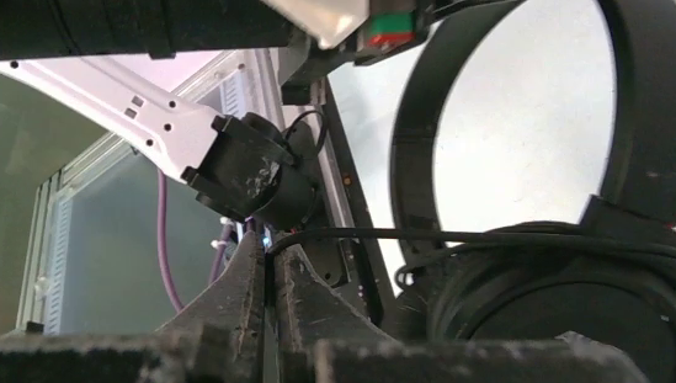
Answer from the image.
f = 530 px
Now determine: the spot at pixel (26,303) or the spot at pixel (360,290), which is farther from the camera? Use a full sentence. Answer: Comparing the spot at pixel (26,303) with the spot at pixel (360,290), the object at greater depth is the spot at pixel (26,303).
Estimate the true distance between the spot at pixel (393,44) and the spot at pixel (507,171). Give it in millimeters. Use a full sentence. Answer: The 3D distance between the spot at pixel (393,44) and the spot at pixel (507,171) comes to 359 mm.
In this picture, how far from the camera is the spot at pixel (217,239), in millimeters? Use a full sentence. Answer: Along the camera's viewing axis, the spot at pixel (217,239) is 598 mm out.
